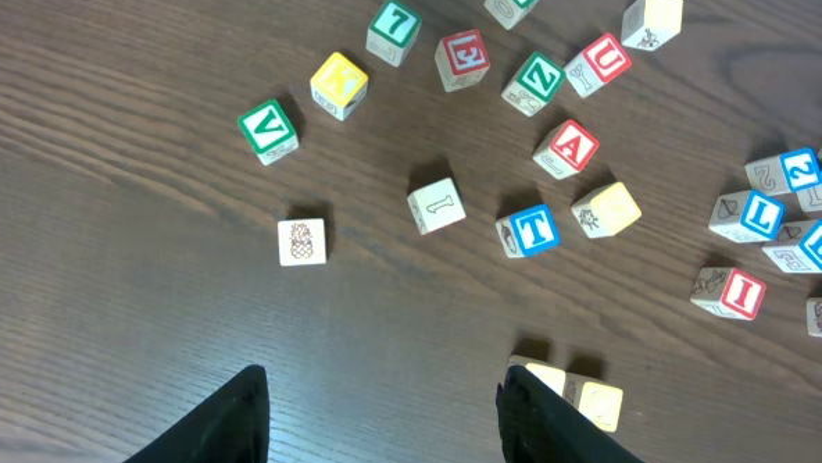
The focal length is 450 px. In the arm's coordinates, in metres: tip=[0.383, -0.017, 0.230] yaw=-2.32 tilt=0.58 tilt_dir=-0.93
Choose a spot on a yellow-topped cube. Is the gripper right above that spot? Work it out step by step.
Yellow-topped cube: pixel (339, 84)
Going straight down, the gripper lands at: (340, 314)
Gap right in the picture ~ -0.006 m
Gap up in the picture ~ 0.160 m
Picture right, in the arm's axes = (cos(yaw), sin(yaw)) = (cos(-2.32), sin(-2.32)) = (-0.681, -0.732)
Picture up, in the arm's axes = (-sin(yaw), cos(yaw)) = (0.732, -0.681)
Move = gap right * picture right + gap up * picture up = -0.006 * (-0.681, -0.732) + 0.160 * (0.732, -0.681) = (0.121, -0.105) m
Goal = tip + move = (0.383, -0.017) + (0.121, -0.105) = (0.504, -0.122) m
Length of the move = sqrt(0.121**2 + (-0.105)**2) = 0.160 m
Lined up (within 0.02 m)? 0.160 >= 0.02, so no
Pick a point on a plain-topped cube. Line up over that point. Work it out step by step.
Plain-topped cube: pixel (653, 15)
Going straight down, the gripper lands at: (340, 314)
Gap right in the picture ~ 0.231 m
Gap up in the picture ~ 0.229 m
Picture right, in the arm's axes = (cos(yaw), sin(yaw)) = (cos(-2.32), sin(-2.32)) = (-0.681, -0.732)
Picture up, in the arm's axes = (-sin(yaw), cos(yaw)) = (0.732, -0.681)
Move = gap right * picture right + gap up * picture up = 0.231 * (-0.681, -0.732) + 0.229 * (0.732, -0.681) = (0.010, -0.325) m
Goal = tip + move = (0.383, -0.017) + (0.010, -0.325) = (0.393, -0.342) m
Length of the move = sqrt(0.010**2 + (-0.325)**2) = 0.325 m
Already lined up (within 0.02 m)? 0.325 >= 0.02, so no
